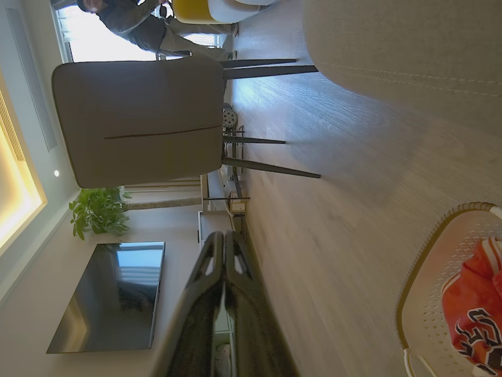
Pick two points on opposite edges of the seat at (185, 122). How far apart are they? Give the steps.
Actual span ≈ 39.0 cm
Edges: (183, 57), (188, 175)
Span in the image = √((188 - 183)² + (175 - 57)²) = 118 px
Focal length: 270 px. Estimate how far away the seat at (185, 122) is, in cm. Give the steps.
Depth = focal length · actual span / span in the image = 270 · 39.0 / 118 = 89.2 cm
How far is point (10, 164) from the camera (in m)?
3.050
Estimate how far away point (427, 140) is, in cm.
54.5
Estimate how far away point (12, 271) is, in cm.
282.6
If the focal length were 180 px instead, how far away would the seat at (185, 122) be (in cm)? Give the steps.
Depth = focal length · actual span / span in the image = 180 · 39.0 / 118 = 59.5 cm
